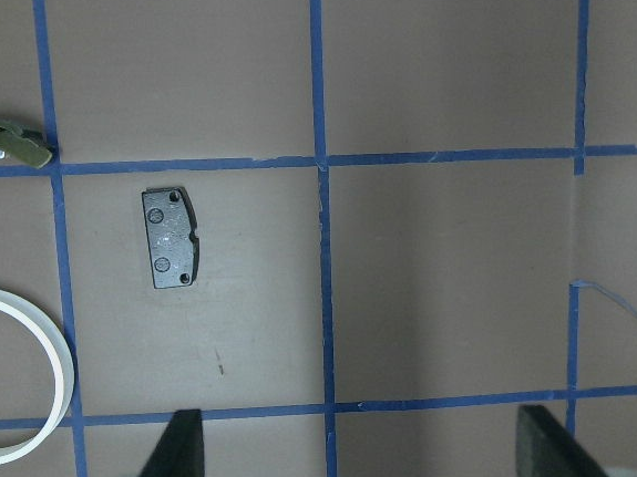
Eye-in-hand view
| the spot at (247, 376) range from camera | 19.4 inches |
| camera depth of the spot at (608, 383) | 20.2 inches |
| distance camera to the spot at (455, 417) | 20.1 inches |
